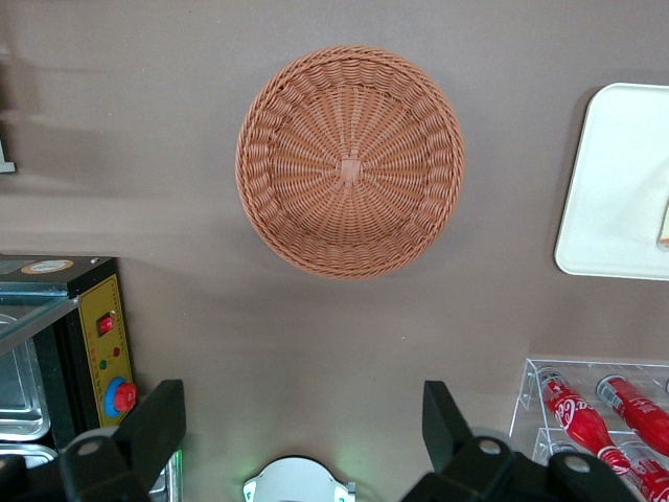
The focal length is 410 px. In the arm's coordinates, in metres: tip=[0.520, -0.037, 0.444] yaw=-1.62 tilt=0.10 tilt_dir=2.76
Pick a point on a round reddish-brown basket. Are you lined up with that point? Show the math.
Round reddish-brown basket: at (351, 149)
Spot straight below the gripper: (336, 215)
Error right in the image ≈ 0.021 m
Error up in the image ≈ 0.092 m
Image right, in the arm's axes = (cos(yaw), sin(yaw)) = (cos(-1.62), sin(-1.62)) = (-0.049, -0.999)
Image up, in the arm's axes = (-sin(yaw), cos(yaw)) = (0.999, -0.049)
Move = error right · image right + error up · image up = 0.021 · (-0.049, -0.999) + 0.092 · (0.999, -0.049) = (0.091, -0.025) m
Goal = tip + move = (0.520, -0.037) + (0.091, -0.025) = (0.611, -0.062) m
Distance to move = √(0.091² + (-0.025)²) = 0.094 m
Lined up (within 0.02 m)? 0.094 ≥ 0.02, so no
